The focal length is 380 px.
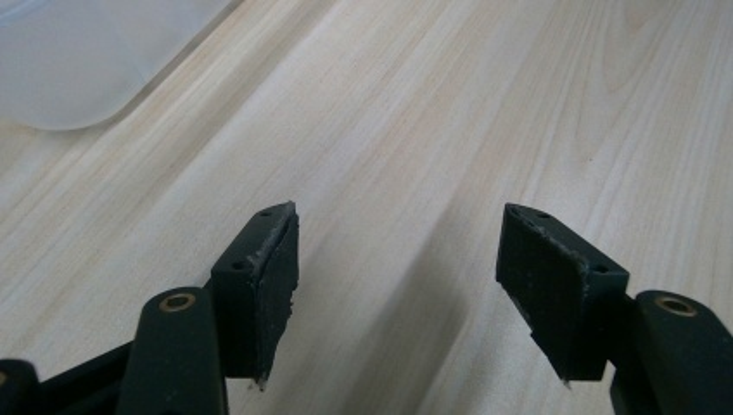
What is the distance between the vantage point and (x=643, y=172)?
14.6cm

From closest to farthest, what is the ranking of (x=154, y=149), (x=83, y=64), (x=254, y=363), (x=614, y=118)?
(x=254, y=363), (x=83, y=64), (x=154, y=149), (x=614, y=118)

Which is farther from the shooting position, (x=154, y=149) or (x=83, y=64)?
(x=154, y=149)

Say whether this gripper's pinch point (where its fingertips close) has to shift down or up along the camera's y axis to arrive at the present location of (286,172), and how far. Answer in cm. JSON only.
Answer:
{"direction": "up", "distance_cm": 1.9}

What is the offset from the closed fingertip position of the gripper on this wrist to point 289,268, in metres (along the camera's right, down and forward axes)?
(-0.028, 0.008, -0.024)

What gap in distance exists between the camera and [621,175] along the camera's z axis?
0.471 ft

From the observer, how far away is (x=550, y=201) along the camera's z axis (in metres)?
0.136

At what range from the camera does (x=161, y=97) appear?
0.442 ft

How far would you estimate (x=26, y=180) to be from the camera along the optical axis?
11.9 cm

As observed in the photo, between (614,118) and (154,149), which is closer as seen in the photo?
(154,149)

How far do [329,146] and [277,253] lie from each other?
66 millimetres

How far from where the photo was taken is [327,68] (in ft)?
0.483

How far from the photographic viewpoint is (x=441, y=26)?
6.36 inches

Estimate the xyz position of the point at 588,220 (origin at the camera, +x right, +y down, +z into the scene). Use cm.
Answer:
(8.1, 0.5, 13.5)

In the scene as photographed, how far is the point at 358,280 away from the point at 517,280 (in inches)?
1.99

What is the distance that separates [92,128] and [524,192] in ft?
0.504

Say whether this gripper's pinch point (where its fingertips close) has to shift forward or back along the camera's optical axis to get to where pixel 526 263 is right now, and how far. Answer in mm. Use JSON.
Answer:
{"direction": "back", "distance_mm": 32}

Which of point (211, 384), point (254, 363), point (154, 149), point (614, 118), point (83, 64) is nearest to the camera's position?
point (211, 384)

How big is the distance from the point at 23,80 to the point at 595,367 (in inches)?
5.73

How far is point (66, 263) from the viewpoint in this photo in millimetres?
111

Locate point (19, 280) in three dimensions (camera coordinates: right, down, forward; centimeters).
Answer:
(-10.1, 2.2, 10.8)

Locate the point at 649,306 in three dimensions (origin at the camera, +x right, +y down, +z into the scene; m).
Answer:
(0.046, 0.016, 0.061)

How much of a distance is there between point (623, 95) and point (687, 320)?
134 millimetres

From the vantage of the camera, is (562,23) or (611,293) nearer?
(611,293)

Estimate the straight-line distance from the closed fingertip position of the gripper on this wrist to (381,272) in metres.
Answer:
0.017

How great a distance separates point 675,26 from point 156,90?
0.763 feet

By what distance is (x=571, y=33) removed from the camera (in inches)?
6.65
